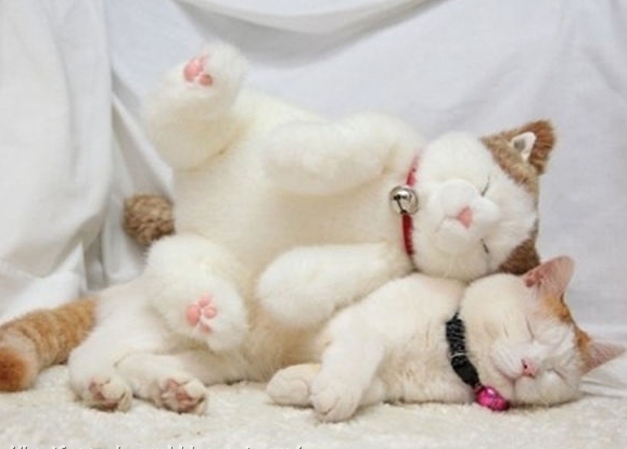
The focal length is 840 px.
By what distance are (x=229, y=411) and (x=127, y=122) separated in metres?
0.66

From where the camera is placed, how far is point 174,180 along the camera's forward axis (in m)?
1.14

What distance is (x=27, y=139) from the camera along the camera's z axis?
1.25 m

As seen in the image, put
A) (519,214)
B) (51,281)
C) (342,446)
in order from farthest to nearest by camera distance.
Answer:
(51,281) → (519,214) → (342,446)

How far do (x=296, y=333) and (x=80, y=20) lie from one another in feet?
2.50

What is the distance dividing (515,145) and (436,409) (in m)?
0.34

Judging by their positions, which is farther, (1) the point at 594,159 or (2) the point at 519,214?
(1) the point at 594,159

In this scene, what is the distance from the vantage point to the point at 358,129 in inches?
38.7

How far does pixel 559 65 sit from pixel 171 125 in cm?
67

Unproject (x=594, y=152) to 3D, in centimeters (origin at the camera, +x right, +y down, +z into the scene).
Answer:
(44, -11, 133)

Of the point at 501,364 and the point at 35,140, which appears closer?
the point at 501,364

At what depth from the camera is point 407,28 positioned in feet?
4.86

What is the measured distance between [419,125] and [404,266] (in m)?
0.42

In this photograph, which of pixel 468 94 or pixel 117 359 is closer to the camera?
pixel 117 359

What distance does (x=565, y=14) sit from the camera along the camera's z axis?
139 cm

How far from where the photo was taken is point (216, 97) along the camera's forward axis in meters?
1.00

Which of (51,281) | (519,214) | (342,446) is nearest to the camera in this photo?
(342,446)

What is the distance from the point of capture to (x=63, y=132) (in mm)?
1282

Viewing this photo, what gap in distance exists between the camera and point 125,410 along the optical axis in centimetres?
90

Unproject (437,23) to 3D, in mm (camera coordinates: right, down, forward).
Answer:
(216, -350, 1464)

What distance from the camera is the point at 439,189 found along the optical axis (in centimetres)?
98

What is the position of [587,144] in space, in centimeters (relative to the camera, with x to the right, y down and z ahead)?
(43, -13, 133)

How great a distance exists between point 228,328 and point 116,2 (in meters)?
0.86
